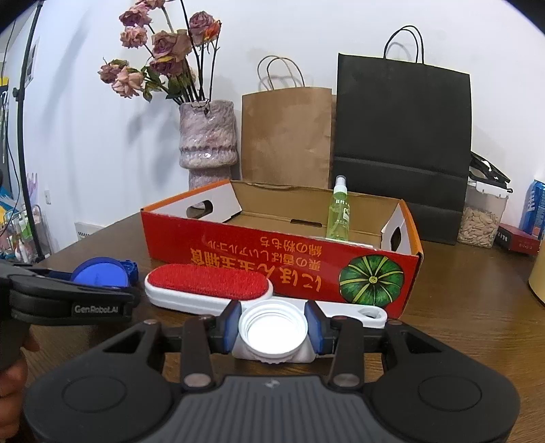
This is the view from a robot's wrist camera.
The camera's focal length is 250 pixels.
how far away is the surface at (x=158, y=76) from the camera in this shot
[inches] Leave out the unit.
18.1
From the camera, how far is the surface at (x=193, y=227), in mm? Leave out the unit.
268
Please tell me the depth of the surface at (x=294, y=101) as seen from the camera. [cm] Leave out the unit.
44.9
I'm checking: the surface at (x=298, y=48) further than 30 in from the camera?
no
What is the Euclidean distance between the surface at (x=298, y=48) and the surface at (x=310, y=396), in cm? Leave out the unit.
62.1
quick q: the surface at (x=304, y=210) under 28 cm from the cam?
no
